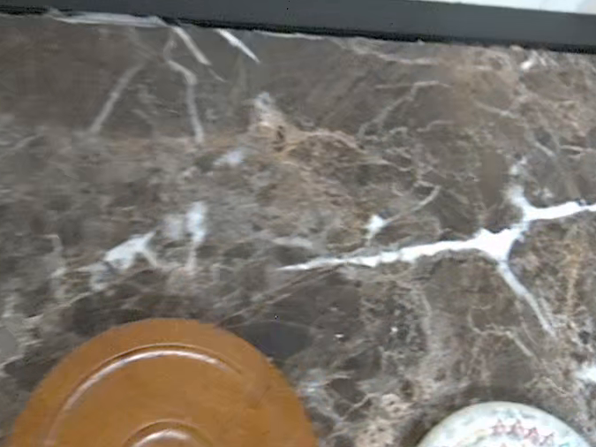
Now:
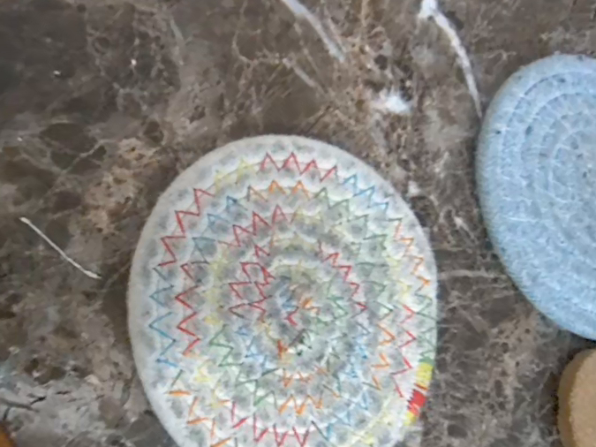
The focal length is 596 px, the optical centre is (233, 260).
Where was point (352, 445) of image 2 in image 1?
out of view
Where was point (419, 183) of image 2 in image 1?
out of view
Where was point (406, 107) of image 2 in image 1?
out of view
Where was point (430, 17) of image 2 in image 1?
out of view
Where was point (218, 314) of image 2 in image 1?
out of view
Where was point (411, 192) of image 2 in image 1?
out of view
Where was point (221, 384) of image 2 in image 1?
out of view
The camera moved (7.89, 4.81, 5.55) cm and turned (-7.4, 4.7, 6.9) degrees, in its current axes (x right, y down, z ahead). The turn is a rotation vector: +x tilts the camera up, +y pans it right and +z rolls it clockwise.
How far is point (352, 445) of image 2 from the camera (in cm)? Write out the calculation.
In image 1: out of view, so can't triangulate
Estimated depth ≈ 18.5 cm
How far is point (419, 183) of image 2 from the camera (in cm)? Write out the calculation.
In image 1: out of view, so can't triangulate
Estimated depth ≈ 21.8 cm
